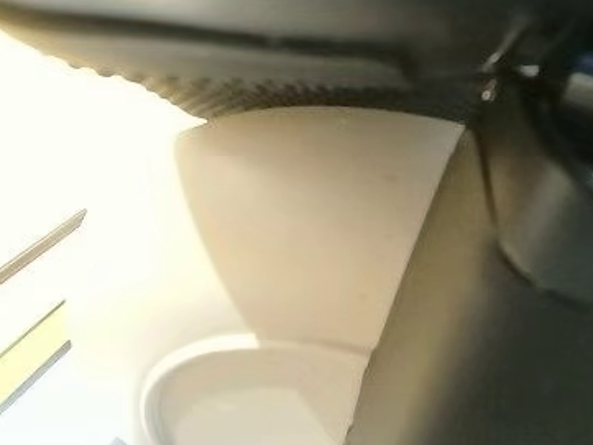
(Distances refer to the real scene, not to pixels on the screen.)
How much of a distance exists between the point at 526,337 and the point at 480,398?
11 millimetres

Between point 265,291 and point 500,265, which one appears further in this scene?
point 265,291

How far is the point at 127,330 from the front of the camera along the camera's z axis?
0.122 m

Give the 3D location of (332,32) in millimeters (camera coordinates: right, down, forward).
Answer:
(5, -24, 65)

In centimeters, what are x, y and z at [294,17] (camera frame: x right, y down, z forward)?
(0.0, -2.6, 6.6)

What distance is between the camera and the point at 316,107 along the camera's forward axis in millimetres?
86

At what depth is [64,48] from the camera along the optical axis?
8.1cm

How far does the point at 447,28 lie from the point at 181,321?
77 millimetres

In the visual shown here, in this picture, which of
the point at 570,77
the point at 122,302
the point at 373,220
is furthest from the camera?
the point at 122,302

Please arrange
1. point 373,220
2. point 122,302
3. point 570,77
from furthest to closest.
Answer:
point 122,302, point 373,220, point 570,77

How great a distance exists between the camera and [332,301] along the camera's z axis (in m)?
0.084

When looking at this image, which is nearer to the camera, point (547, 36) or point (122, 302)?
point (547, 36)

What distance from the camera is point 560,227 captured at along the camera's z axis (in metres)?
0.050

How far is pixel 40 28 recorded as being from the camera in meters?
0.077

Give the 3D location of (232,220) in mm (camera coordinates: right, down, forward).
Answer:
(-11, 0, 94)

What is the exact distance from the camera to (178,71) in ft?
0.262

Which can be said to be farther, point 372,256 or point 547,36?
point 372,256

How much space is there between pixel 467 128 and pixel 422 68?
0.011 m

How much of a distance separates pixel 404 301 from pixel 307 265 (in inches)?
0.81

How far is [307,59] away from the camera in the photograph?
7.0cm

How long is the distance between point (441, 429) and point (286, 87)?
57mm

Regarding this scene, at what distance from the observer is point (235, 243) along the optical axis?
94 millimetres
